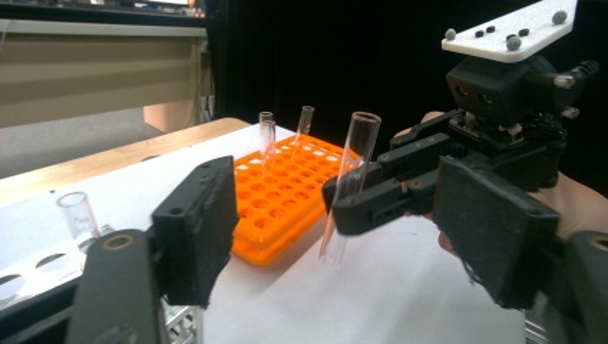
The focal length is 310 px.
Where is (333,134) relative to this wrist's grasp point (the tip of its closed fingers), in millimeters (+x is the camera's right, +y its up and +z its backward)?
(115, 162, -1200)

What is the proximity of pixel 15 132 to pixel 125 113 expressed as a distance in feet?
2.11

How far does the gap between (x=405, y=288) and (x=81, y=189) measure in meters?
0.39

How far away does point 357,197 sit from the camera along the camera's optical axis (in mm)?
166

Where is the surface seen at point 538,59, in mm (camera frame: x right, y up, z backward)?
(115, 55, -152)

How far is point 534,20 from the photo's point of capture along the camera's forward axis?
0.524 feet

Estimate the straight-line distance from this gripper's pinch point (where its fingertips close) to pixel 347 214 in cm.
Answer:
5.6

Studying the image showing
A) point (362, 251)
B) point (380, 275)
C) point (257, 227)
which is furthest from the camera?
point (362, 251)

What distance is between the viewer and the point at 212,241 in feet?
0.26

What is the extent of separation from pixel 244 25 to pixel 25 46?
832 millimetres

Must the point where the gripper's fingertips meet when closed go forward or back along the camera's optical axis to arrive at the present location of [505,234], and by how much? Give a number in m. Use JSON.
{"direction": "back", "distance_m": 0.039}

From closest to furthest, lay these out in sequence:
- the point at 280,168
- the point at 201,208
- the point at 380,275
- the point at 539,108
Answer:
the point at 201,208, the point at 539,108, the point at 380,275, the point at 280,168

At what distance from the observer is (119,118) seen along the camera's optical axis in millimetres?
2240

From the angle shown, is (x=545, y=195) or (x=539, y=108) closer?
(x=539, y=108)

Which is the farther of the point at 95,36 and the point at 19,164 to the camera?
the point at 19,164

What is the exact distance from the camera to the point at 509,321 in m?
0.29

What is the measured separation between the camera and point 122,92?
151.7 centimetres

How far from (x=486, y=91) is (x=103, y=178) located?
0.43 meters

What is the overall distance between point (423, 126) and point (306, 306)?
18.2cm

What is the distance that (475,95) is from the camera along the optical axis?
0.566 ft

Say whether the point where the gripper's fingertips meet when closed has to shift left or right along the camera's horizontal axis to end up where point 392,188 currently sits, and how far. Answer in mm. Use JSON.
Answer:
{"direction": "right", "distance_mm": 36}

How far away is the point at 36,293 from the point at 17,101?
57.93 inches

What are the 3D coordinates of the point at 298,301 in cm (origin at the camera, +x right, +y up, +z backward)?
(-0.4, -11.7, -27.9)

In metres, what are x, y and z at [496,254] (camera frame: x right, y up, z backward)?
(0.047, -0.020, -0.075)

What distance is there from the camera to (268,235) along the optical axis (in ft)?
0.92

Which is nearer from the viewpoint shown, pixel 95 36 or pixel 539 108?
pixel 539 108

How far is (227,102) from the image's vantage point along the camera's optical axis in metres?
1.50
